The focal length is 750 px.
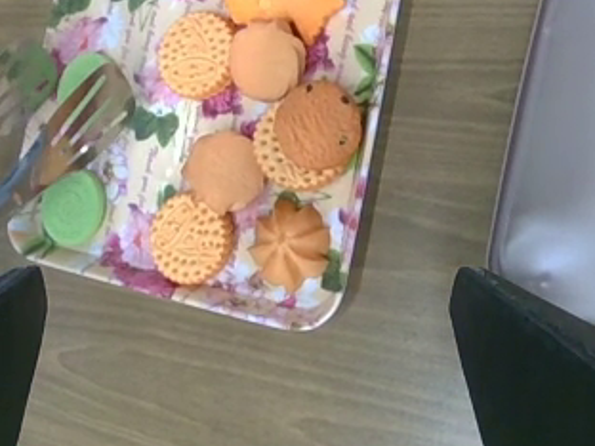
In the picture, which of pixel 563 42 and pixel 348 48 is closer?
pixel 563 42

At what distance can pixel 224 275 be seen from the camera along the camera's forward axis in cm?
38.8

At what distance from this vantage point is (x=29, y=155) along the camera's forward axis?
405mm

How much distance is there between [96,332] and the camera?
1.387 ft

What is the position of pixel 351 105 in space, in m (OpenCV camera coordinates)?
(0.025, -0.055, 0.348)

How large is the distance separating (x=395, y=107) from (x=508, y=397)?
0.250 m

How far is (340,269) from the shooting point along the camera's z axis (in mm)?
348

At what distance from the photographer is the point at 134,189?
1.350ft

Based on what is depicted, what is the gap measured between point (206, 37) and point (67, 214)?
0.430ft

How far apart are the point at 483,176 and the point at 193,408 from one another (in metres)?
0.190

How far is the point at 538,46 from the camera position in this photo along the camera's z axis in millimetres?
328

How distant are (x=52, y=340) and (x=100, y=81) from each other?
0.507 feet

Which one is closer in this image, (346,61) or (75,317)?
(346,61)

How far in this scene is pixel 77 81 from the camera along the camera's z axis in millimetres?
413

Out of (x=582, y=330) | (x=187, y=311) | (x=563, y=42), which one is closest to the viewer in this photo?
(x=582, y=330)

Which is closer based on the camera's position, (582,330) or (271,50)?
(582,330)

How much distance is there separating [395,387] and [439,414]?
23mm

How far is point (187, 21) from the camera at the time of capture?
38.7 centimetres

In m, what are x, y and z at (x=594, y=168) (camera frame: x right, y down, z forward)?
(0.124, -0.023, 0.319)

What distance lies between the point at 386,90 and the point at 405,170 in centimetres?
4.0

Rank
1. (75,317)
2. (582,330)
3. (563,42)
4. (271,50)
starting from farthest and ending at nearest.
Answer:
(75,317)
(271,50)
(563,42)
(582,330)

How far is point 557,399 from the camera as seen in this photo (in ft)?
0.339

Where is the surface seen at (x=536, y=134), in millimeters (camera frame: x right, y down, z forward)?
(103, -39, 328)
